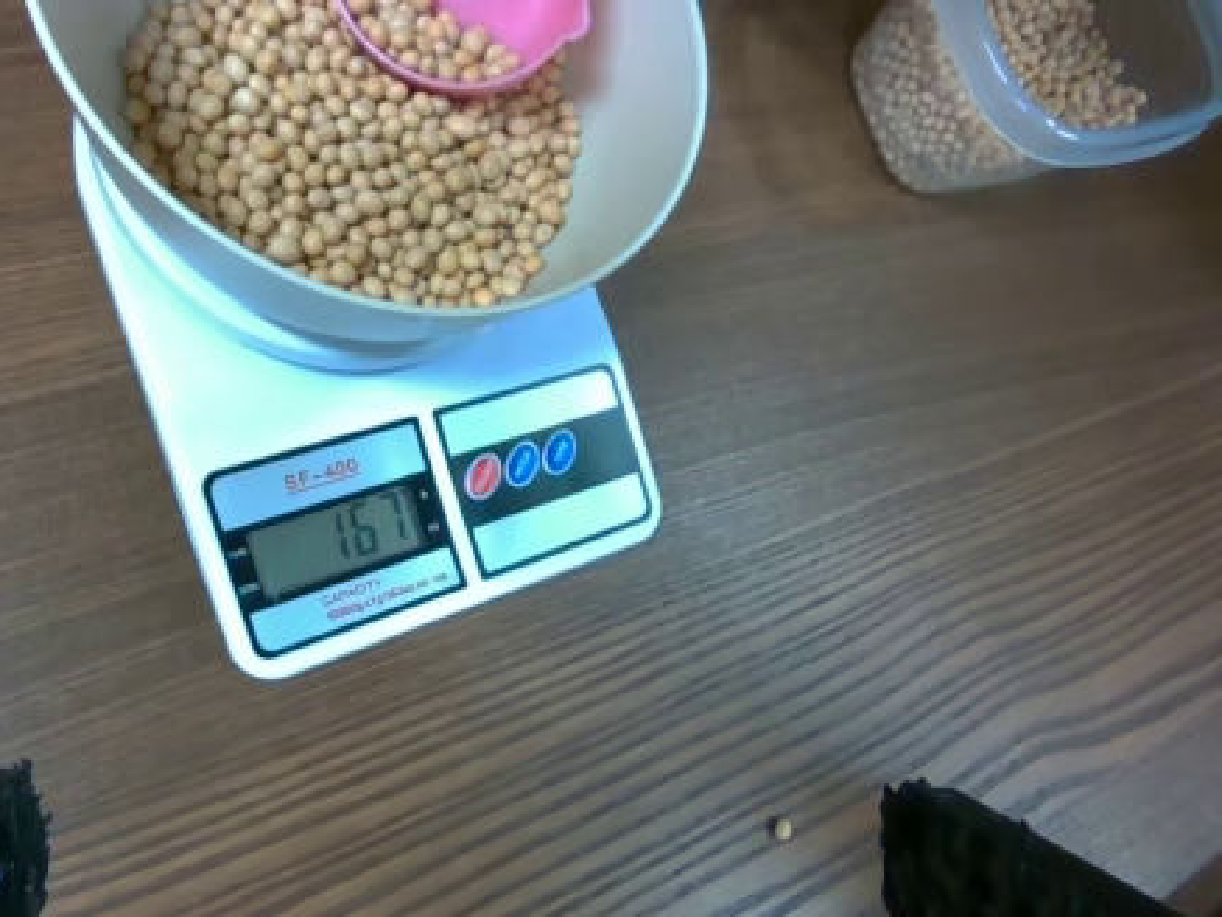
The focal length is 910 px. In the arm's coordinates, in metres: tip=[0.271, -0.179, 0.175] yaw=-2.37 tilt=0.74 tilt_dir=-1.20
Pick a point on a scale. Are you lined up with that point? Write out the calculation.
Scale: pixel (412, 473)
Spot straight below the gripper: (270, 748)
Gap right in the image: about 0.036 m
Gap up in the image: about 0.082 m
Image right, in the arm's axes = (cos(yaw), sin(yaw)) = (cos(-2.37), sin(-2.37)) = (-0.717, -0.697)
Image up, in the arm's axes = (-sin(yaw), cos(yaw)) = (0.697, -0.717)
Move = gap right * image right + gap up * image up = 0.036 * (-0.717, -0.697) + 0.082 * (0.697, -0.717) = (0.031, -0.084) m
Target = tip + move = (0.271, -0.179) + (0.031, -0.084) = (0.302, -0.263) m
Distance to move = sqrt(0.031^2 + (-0.084)^2) = 0.090 m
Lined up (within 0.02 m)? 0.090 >= 0.02, so no
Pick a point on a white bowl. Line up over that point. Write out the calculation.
White bowl: pixel (636, 71)
Spot straight below the gripper: (270, 748)
Gap right in the image: about 0.084 m
Gap up in the image: about 0.194 m
Image right, in the arm's axes = (cos(yaw), sin(yaw)) = (cos(-2.37), sin(-2.37)) = (-0.717, -0.697)
Image up, in the arm's axes = (-sin(yaw), cos(yaw)) = (0.697, -0.717)
Move = gap right * image right + gap up * image up = 0.084 * (-0.717, -0.697) + 0.194 * (0.697, -0.717) = (0.075, -0.198) m
Target = tip + move = (0.271, -0.179) + (0.075, -0.198) = (0.346, -0.377) m
Distance to move = sqrt(0.075^2 + (-0.198)^2) = 0.212 m
Lined up before the move (within 0.02 m)? 0.212 >= 0.02, so no
